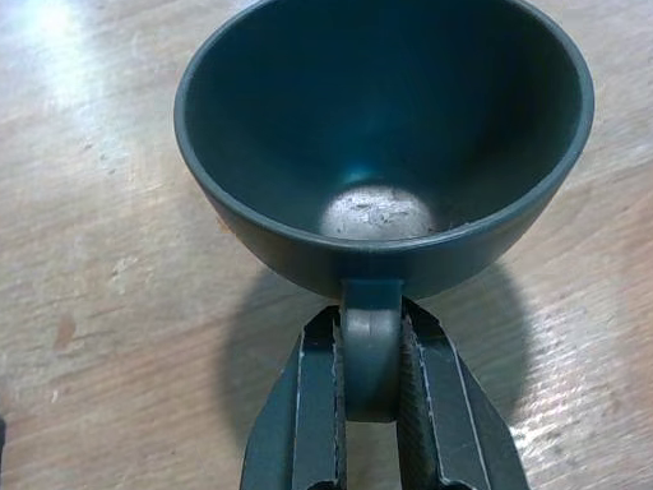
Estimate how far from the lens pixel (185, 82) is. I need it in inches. 4.7 inches.
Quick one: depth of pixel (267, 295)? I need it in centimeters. 18.8 centimeters.
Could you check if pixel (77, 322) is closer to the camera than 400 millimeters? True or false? True.
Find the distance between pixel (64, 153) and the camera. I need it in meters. 0.266 meters.
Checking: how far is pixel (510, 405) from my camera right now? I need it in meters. 0.148 meters.
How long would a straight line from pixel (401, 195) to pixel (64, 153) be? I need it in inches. 7.5 inches.
